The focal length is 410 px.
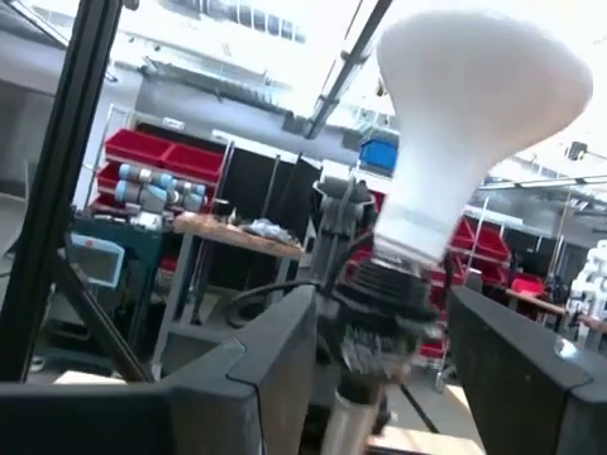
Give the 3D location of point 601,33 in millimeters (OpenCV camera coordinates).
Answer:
(2159, -1412, 2747)

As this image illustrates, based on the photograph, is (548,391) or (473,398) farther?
(473,398)

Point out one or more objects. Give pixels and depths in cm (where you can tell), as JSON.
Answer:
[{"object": "black socket", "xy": [386, 297], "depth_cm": 16.9}, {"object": "lightbulb", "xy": [467, 114]}]

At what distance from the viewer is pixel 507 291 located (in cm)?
347.5

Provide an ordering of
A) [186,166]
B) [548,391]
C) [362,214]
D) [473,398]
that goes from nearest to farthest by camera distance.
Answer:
[548,391] → [473,398] → [362,214] → [186,166]

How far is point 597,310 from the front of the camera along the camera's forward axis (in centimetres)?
264.1

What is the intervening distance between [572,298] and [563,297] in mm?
355

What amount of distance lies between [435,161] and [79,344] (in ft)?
7.87

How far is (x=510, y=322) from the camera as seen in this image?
0.08m

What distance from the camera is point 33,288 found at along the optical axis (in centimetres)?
51.6

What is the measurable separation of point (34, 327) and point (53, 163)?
0.658ft

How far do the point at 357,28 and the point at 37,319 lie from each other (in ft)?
6.98

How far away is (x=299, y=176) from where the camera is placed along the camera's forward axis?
374.4 centimetres

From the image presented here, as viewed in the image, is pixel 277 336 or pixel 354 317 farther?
pixel 354 317

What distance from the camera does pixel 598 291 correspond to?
2626 mm

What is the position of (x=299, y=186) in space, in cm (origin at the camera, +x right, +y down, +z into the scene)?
(-3.0, -37.2, 373.6)

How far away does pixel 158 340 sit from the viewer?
226.8cm

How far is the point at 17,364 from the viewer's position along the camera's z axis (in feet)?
1.70
